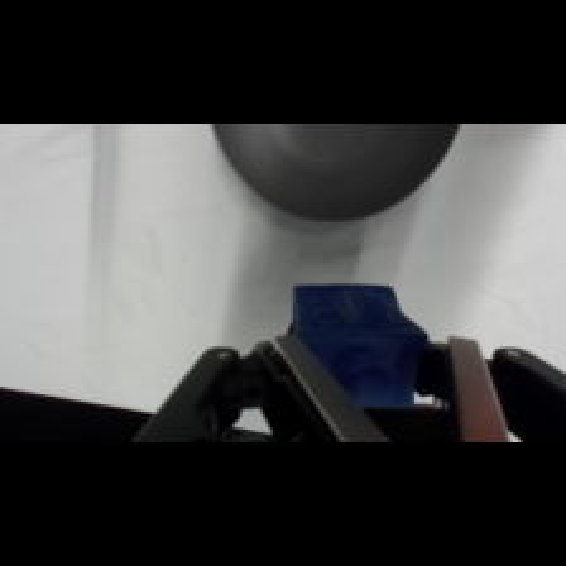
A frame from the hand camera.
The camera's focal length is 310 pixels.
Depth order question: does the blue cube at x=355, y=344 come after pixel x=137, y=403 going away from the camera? no
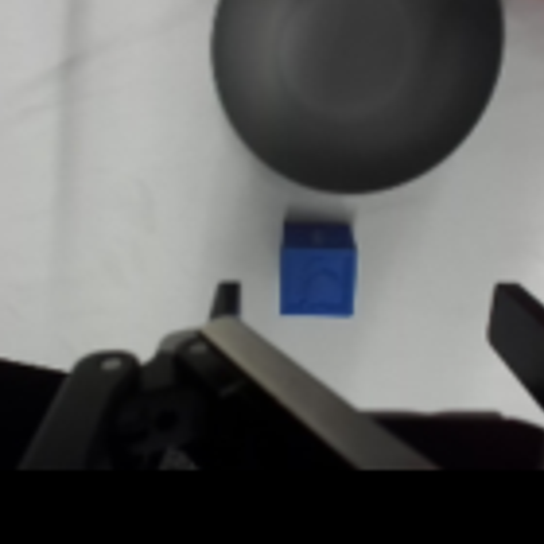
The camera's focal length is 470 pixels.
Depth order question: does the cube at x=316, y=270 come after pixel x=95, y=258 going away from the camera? no
